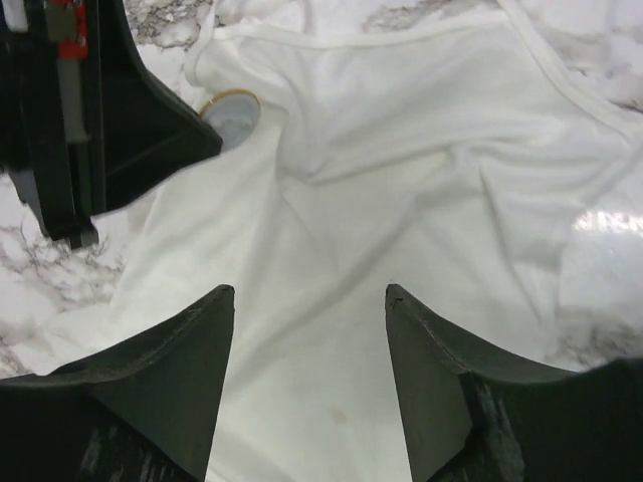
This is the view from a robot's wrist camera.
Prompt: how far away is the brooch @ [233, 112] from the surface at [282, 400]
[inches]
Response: 7.3

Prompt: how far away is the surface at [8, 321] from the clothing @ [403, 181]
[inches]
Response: 15.8

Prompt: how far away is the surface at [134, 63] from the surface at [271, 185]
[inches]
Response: 5.6

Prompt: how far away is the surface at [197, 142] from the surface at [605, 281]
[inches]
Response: 8.7

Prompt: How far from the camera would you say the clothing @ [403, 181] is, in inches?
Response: 9.4

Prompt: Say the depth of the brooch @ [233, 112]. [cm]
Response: 21.5

